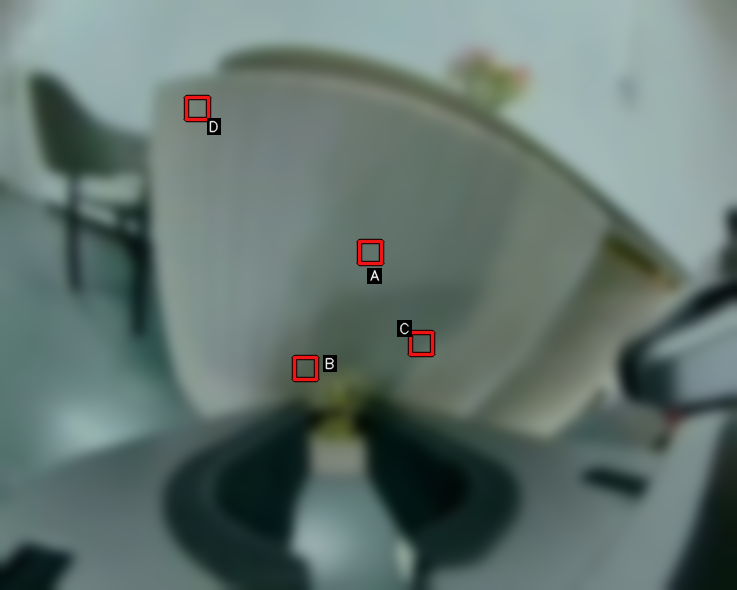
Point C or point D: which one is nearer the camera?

Point D, I think.

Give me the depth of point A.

Approximately 8 centimeters.

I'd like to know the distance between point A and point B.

Somewhere around 5 centimeters.

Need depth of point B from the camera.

Approximately 10 centimeters.

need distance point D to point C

Somewhere around 11 centimeters.

